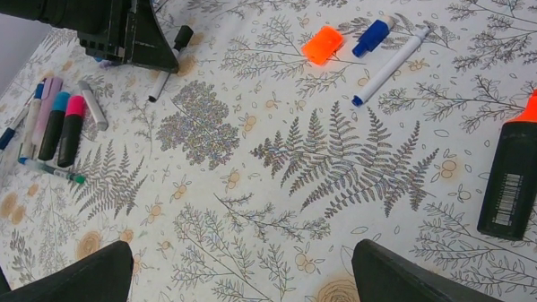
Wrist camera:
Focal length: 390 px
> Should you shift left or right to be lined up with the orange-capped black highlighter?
Right.
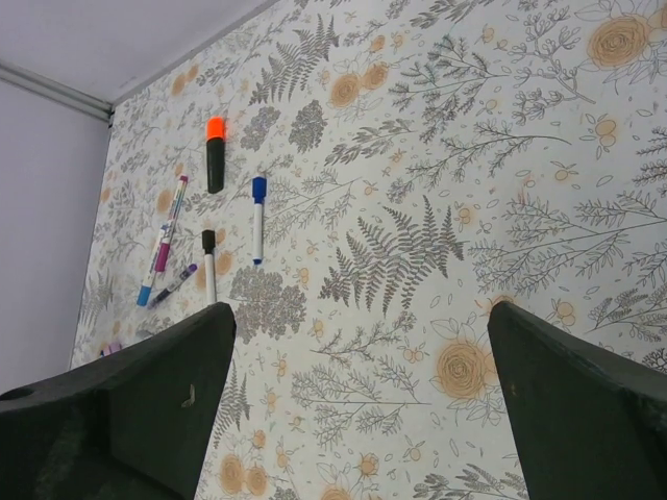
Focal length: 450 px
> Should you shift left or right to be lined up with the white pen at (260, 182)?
Left.
